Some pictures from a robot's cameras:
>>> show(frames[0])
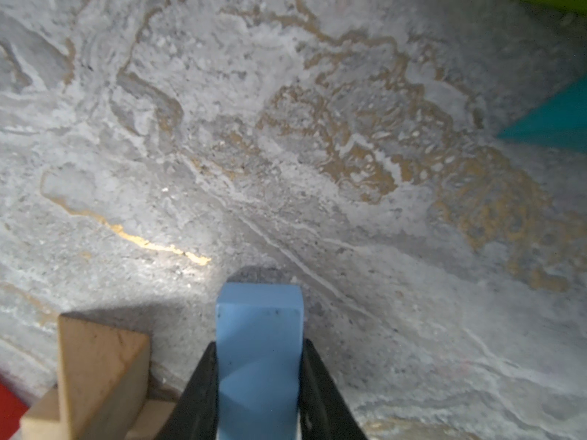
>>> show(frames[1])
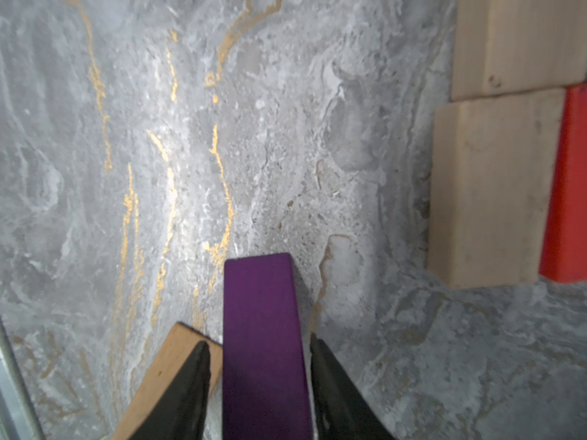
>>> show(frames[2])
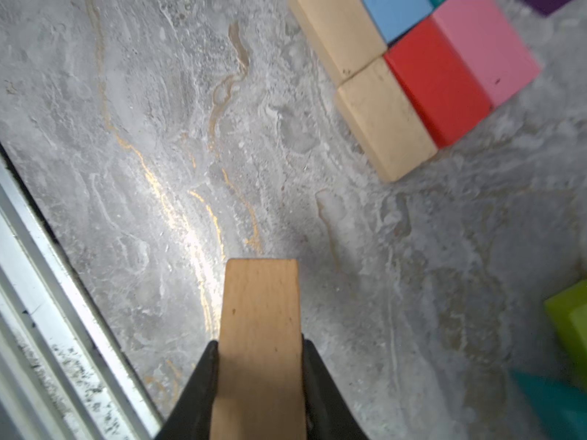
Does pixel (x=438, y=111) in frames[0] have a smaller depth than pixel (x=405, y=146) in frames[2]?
yes
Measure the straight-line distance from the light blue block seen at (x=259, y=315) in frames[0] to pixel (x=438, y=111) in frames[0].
approx. 3.4 inches
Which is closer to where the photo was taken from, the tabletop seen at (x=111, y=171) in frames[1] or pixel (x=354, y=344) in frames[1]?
the tabletop seen at (x=111, y=171) in frames[1]
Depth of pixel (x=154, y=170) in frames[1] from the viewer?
approx. 3.6 inches
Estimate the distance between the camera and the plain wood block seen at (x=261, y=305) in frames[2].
approx. 3.5 inches
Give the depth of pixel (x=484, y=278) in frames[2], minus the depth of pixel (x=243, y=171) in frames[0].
3.6 inches
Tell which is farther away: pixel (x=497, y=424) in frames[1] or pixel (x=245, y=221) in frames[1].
pixel (x=497, y=424) in frames[1]
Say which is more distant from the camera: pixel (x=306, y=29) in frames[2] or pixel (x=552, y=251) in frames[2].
pixel (x=552, y=251) in frames[2]
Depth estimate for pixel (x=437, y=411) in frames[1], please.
approx. 5.2 inches
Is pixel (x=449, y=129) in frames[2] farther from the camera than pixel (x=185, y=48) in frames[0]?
yes
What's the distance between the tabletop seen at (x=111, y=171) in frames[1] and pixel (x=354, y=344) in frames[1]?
approx. 5.0 inches
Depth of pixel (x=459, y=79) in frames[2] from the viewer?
approx. 6.0 inches
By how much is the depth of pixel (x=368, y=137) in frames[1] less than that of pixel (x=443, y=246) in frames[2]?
3.0 inches
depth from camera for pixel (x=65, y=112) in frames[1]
approx. 3.2 inches
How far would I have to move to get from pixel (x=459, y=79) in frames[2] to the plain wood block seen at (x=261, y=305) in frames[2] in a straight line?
approx. 6.3 inches
